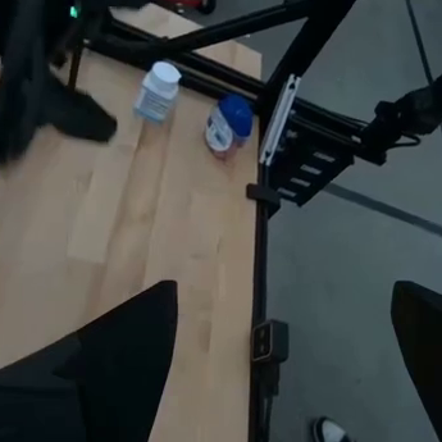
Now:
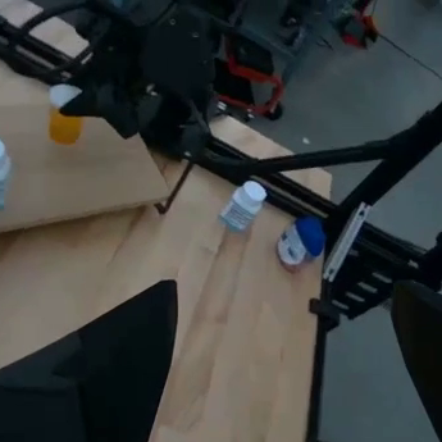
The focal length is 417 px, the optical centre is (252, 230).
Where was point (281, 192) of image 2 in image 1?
[200, 75]
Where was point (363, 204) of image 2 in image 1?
[292, 76]
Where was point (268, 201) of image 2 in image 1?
[186, 86]
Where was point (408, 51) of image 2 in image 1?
out of view
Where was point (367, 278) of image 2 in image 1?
[309, 160]
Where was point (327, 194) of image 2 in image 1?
[256, 74]
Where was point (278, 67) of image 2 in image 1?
out of view
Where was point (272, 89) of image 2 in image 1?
out of view
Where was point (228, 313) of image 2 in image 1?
[156, 210]
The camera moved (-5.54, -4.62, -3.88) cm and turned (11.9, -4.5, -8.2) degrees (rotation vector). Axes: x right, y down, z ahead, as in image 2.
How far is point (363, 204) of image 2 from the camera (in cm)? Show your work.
Same point in image 1: (292, 76)
Lens distortion: small
Without the rotation = (292, 76) rotated by (-11.9, 4.5, 8.2) degrees = (337, 176)
Shift in y = 176 - 204 = -28 px
Pixels from centre = 176 - 230 = -54 px
Depth = (focal length * move down - pixels from centre * move ahead) / shift = (417 * (-4.62) - (-54) * (-3.88)) / (-28) = (-1926.54 - 209.52) / (-28) = -2136.06 / (-28) = 76.3 cm
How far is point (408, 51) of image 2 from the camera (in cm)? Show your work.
Same point in image 1: out of view, so can't triangulate
Depth ≈ 458.0 cm
